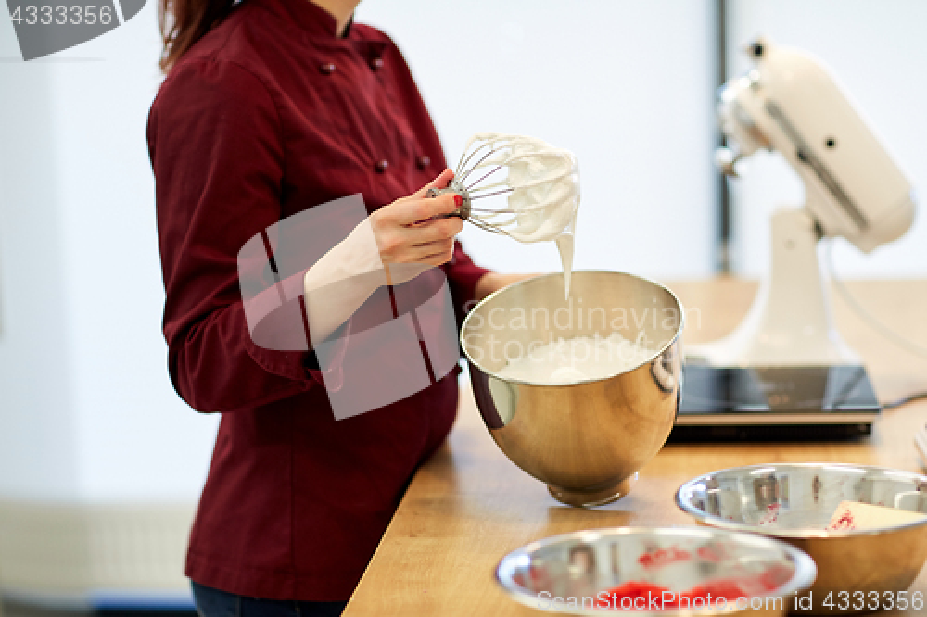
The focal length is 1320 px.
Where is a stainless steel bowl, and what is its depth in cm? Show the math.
Pixel: (581, 412)
Opposite edges: (557, 275), (601, 503)
Size in pixels = √((601 - 557)² + (503 - 275)²) = 232 px
True size ≈ 21.5 cm
Distance from the camera = focal length × true size / size in pixels = 1320 × 21.5 / 232 = 122.3 cm
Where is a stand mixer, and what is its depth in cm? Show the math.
Pixel: (796, 286)
Opposite edges: (777, 423), (818, 63)
Size in pixels = √((818 - 777)² + (423 - 63)²) = 362 px
True size ≈ 44.9 cm
Distance from the camera = focal length × true size / size in pixels = 1320 × 44.9 / 362 = 163.7 cm
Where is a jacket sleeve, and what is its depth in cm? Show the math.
Pixel: (212, 232)
Opposite edges: (208, 62), (230, 410)
Size in pixels = √((230 - 208)² + (410 - 62)²) = 349 px
True size ≈ 32.4 cm
Distance from the camera = focal length × true size / size in pixels = 1320 × 32.4 / 349 = 122.5 cm
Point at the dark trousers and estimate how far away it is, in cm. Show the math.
Pixel: (256, 606)
Opposite edges: (193, 599), (342, 610)
Size in pixels = √((342 - 193)² + (610 - 599)²) = 149 px
True size ≈ 15.1 cm
Distance from the camera = focal length × true size / size in pixels = 1320 × 15.1 / 149 = 133.8 cm
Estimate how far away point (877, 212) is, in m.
1.635
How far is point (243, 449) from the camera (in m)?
1.342
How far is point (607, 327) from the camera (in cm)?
135.7
